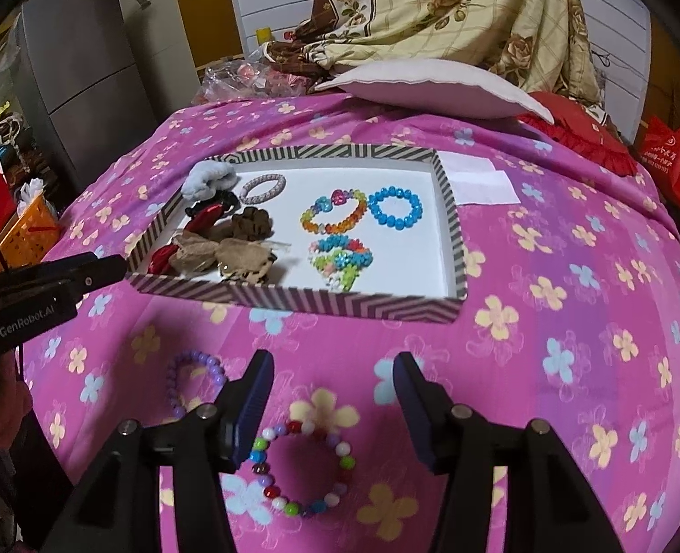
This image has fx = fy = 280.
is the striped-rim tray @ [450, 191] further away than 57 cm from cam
Nope.
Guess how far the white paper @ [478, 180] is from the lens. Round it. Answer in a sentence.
The white paper @ [478, 180] sits about 32 cm away.
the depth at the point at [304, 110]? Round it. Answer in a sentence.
That's 51 cm.
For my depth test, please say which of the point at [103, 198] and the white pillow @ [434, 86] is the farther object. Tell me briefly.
the point at [103, 198]
